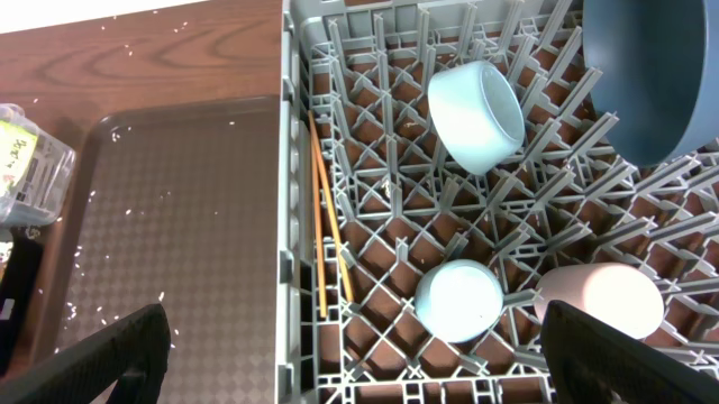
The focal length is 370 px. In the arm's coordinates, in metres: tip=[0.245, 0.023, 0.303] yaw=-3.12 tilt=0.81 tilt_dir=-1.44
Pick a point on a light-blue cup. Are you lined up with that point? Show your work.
Light-blue cup: pixel (457, 296)
Going straight down, the gripper lands at: (391, 341)
Error right in the picture ≈ 0.056 m
Error up in the picture ≈ 0.033 m
Picture right, in the arm's axes = (cos(yaw), sin(yaw)) = (cos(-3.12), sin(-3.12)) = (-1.000, -0.022)
Picture up, in the arm's axes = (-sin(yaw), cos(yaw)) = (0.022, -1.000)
Move = error right · picture right + error up · picture up = 0.056 · (-1.000, -0.022) + 0.033 · (0.022, -1.000) = (-0.055, -0.034) m
New position = tip + move = (0.245, 0.023) + (-0.055, -0.034) = (0.190, -0.011) m
Length of the move = √((-0.055)² + (-0.034)²) = 0.065 m
Lined up (within 0.02 m)? 0.065 ≥ 0.02, so no
